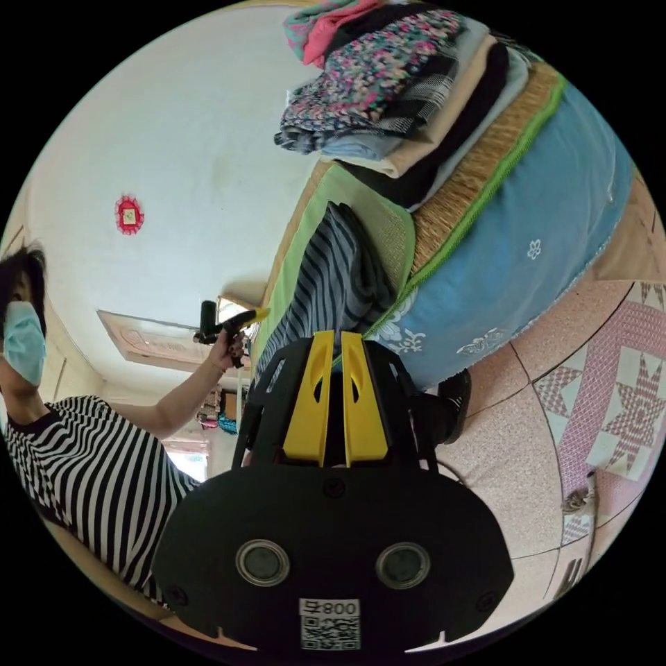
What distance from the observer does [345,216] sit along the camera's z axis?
38.2cm

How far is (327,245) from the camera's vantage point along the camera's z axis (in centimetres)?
43.5

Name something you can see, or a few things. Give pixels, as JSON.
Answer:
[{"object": "blue bed cover", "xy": [527, 229]}, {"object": "pants", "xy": [326, 277]}, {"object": "dark shoe", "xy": [451, 409]}]

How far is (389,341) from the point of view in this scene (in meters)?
0.317
